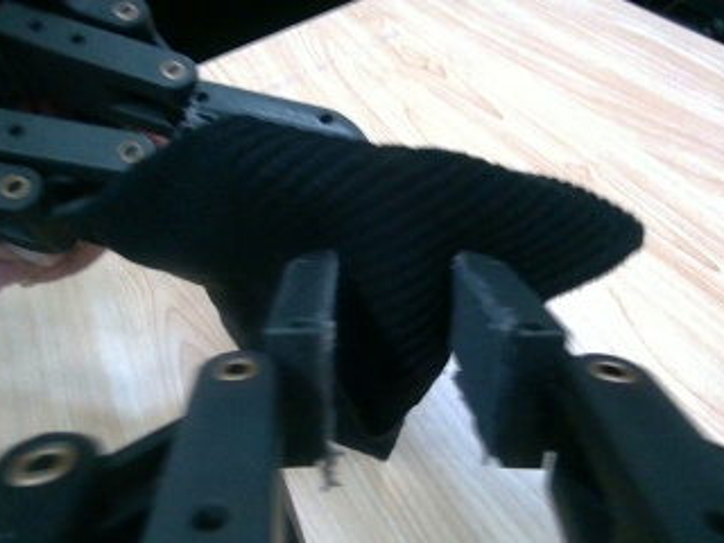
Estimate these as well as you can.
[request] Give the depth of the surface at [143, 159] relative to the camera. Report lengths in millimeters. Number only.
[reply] 97
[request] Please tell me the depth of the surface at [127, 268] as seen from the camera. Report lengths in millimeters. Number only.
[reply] 324
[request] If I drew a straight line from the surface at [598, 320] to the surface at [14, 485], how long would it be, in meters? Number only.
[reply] 0.278
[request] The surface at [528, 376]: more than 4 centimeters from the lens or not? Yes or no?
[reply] yes
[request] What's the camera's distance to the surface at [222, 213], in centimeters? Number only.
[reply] 10.5
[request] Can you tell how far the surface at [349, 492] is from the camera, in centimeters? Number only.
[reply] 23.3
